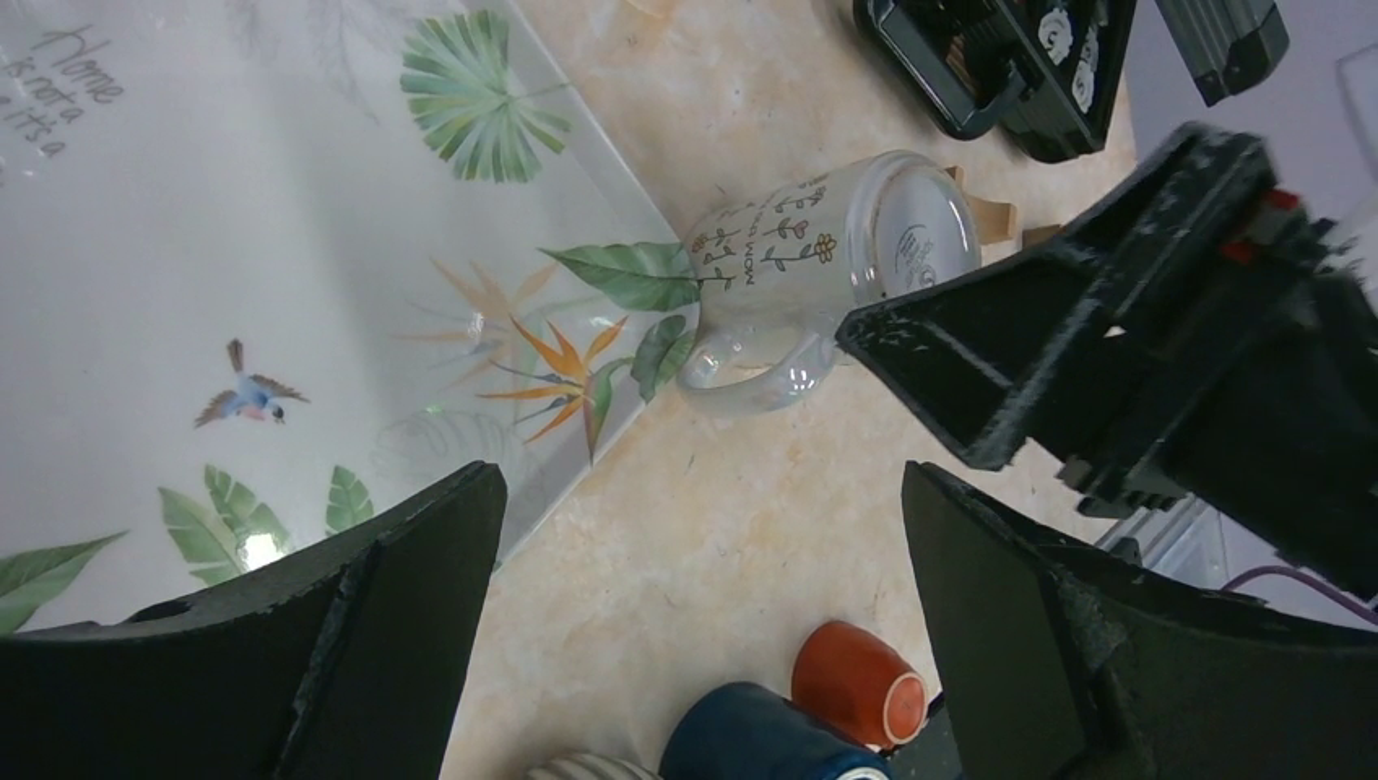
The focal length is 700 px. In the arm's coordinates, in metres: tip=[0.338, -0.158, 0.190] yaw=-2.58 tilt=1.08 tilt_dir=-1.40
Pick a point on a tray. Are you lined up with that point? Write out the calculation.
Tray: pixel (351, 291)
Where the gripper would land if lowered straight down: (460, 464)
Error right in the image: about -0.044 m
Error up in the image: about 0.065 m
Image right, in the arm's axes = (cos(yaw), sin(yaw)) = (cos(-2.58), sin(-2.58)) = (-0.846, -0.533)
Image up, in the arm's axes = (-sin(yaw), cos(yaw)) = (0.533, -0.846)
Move = error right * image right + error up * image up = -0.044 * (-0.846, -0.533) + 0.065 * (0.533, -0.846) = (0.072, -0.032) m
Goal = tip + move = (0.338, -0.158) + (0.072, -0.032) = (0.410, -0.190) m
Distance to move = sqrt(0.072^2 + (-0.032)^2) = 0.079 m
Lined up (within 0.02 m)? 0.079 >= 0.02, so no
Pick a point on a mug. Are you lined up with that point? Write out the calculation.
Mug: pixel (858, 236)
Where the gripper would land if lowered straight down: (460, 464)
Error right in the image: about 0.113 m
Error up in the image: about 0.087 m
Image right, in the arm's axes = (cos(yaw), sin(yaw)) = (cos(-2.58), sin(-2.58)) = (-0.846, -0.533)
Image up, in the arm's axes = (-sin(yaw), cos(yaw)) = (0.533, -0.846)
Move = error right * image right + error up * image up = 0.113 * (-0.846, -0.533) + 0.087 * (0.533, -0.846) = (-0.049, -0.134) m
Goal = tip + move = (0.338, -0.158) + (-0.049, -0.134) = (0.289, -0.292) m
Distance to move = sqrt((-0.049)^2 + (-0.134)^2) = 0.143 m
Lined up (within 0.02 m)? 0.143 >= 0.02, so no
